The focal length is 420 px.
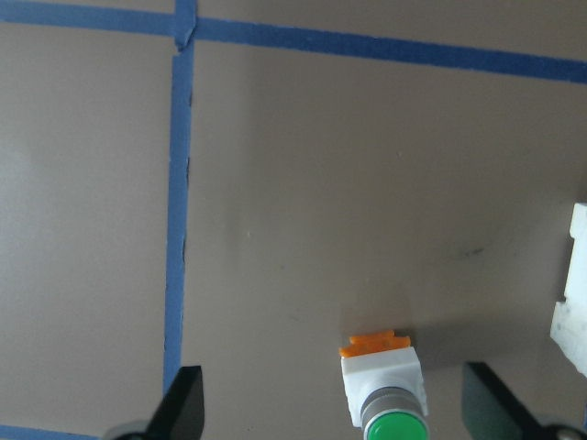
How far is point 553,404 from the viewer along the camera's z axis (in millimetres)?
234

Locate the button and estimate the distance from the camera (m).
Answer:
(384, 390), 0.184 m

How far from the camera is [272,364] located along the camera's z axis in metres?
0.236

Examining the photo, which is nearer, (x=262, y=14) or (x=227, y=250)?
(x=262, y=14)

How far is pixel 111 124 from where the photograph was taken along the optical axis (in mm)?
207

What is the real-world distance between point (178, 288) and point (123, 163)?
0.071 m

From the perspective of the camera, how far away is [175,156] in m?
0.210

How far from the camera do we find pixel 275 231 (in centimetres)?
21.7

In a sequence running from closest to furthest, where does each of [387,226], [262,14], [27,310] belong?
[262,14], [387,226], [27,310]

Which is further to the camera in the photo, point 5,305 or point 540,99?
point 5,305

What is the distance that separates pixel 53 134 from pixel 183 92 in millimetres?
70

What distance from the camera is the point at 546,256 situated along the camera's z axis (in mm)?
213

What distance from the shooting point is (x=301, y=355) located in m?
0.234

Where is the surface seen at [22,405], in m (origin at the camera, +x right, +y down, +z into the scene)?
(-0.165, 0.113, 0.251)

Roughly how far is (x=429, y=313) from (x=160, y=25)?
7.67 inches

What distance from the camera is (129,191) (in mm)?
215

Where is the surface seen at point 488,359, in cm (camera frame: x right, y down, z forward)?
(10.2, 7.7, 22.9)

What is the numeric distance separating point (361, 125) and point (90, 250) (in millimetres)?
155
